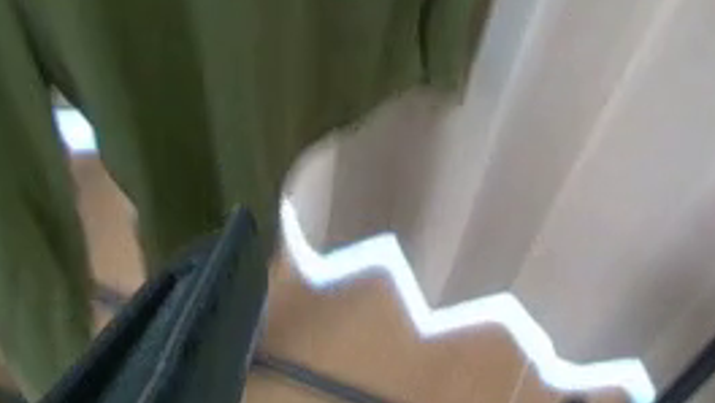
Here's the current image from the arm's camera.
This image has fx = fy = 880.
1. Kindly provide the distance between the spot at (556, 182) and the spot at (475, 155). (Unit: mm)
97 millimeters.
2. Kindly provide the distance between the spot at (331, 215) and the spot at (553, 225). (Unit: mm)
272 millimeters.
3. Kindly provide the distance between the spot at (123, 385) and the spot at (190, 279). (Unit: mm)
30 millimeters.
4. Estimate the distance from the camera to the spot at (331, 215). (Unit: mm)
1102 millimeters.
5. camera-to-spot at (556, 182) minus camera-to-spot at (190, 279) in mm?
807 millimeters.
6. Can you see whether the spot at (553, 225) or the spot at (123, 385) is farther from the camera?
The spot at (553, 225).
7. Guess how far the spot at (445, 369) is from the lens. (Unit: mm)
1091 millimeters.
